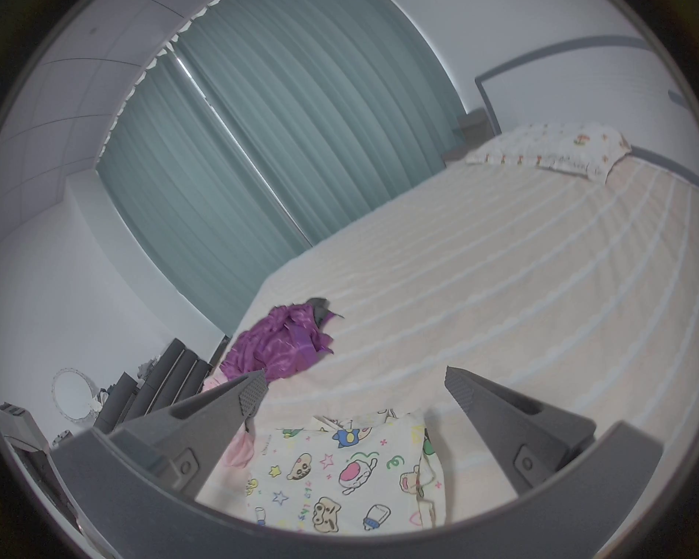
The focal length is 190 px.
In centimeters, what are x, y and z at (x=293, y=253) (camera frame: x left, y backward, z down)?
(48.5, -160.0, -22.3)

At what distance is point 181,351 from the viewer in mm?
1566

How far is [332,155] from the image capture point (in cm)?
123.4

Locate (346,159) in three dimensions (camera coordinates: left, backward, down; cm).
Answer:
(2.5, -125.2, -86.9)

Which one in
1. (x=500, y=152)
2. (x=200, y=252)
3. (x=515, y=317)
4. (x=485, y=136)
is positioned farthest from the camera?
(x=200, y=252)

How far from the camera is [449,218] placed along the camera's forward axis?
0.563 metres

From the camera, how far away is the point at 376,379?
1.013 feet

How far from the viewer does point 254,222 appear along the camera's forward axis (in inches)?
56.97

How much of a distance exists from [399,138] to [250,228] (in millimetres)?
1366

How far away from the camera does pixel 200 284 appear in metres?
1.733

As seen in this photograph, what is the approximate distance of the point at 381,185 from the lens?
135.0 cm

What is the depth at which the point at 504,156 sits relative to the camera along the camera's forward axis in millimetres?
596

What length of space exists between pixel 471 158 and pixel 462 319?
983 millimetres

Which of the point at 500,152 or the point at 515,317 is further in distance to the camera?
the point at 500,152

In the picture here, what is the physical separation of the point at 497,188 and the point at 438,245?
351mm

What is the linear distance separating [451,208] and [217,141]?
66.41 inches

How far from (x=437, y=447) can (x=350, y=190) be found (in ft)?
4.868

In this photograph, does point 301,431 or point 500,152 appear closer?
point 301,431

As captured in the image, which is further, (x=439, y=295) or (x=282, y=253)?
(x=282, y=253)

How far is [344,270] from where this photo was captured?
71.6 centimetres

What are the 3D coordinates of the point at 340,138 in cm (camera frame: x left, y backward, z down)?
(6.7, -117.4, -100.1)

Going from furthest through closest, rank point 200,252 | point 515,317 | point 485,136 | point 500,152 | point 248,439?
point 200,252, point 485,136, point 500,152, point 248,439, point 515,317

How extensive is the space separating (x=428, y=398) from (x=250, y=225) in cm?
166.1
